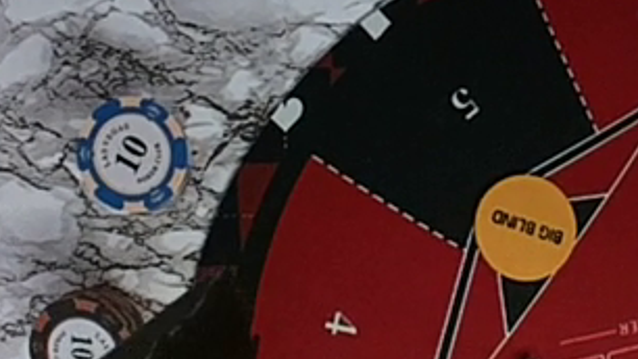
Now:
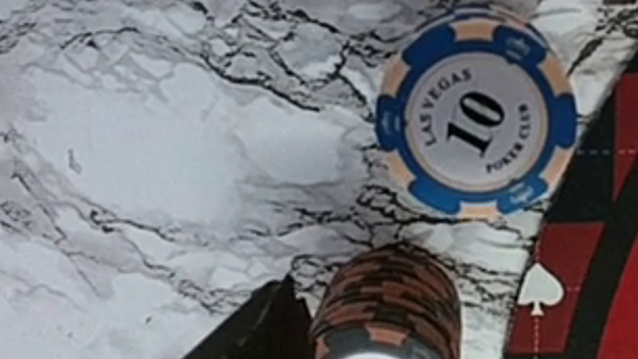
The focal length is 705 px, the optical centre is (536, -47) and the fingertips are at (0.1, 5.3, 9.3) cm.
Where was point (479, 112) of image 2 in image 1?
[133, 147]
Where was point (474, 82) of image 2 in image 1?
[131, 130]
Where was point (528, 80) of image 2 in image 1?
[160, 129]
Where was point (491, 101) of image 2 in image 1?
[139, 141]
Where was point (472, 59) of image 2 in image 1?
[129, 117]
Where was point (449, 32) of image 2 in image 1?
[117, 103]
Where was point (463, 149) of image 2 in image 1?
[124, 169]
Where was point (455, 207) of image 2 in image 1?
[121, 204]
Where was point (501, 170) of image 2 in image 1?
[146, 181]
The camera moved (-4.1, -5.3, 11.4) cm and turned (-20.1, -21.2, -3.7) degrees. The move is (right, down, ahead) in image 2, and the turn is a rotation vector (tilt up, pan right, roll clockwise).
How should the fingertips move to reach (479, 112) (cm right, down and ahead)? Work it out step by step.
In image 1: (133, 147)
Lens distortion: too large to triangulate
Depth ≈ 13.5 cm
Right of the camera = (x − centre x) × depth ÷ focal length = (479 − 536) × 13.5 ÷ 705 = -1.1 cm
Down from the camera = (y − centre y) × depth ÷ focal length = (112 − (-47)) × 13.5 ÷ 705 = 3.0 cm
From the fingertips = (right, down, depth) − fingertips = (-1.1, 3.0, 13.5) − (0.1, 5.3, 9.3) = (-1.2, -2.3, 4.2) cm
Between the fingers? no
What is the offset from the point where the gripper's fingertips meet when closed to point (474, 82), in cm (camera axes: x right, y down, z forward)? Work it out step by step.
In image 1: (131, 130)
Lens distortion: too large to triangulate
Depth ≈ 13.5 cm
Right of the camera = (x − centre x) × depth ÷ focal length = (474 − 536) × 13.5 ÷ 705 = -1.2 cm
Down from the camera = (y − centre y) × depth ÷ focal length = (82 − (-47)) × 13.5 ÷ 705 = 2.5 cm
From the fingertips = (right, down, depth) − fingertips = (-1.2, 2.5, 13.5) − (0.1, 5.3, 9.3) = (-1.3, -2.8, 4.2) cm
Between the fingers? no
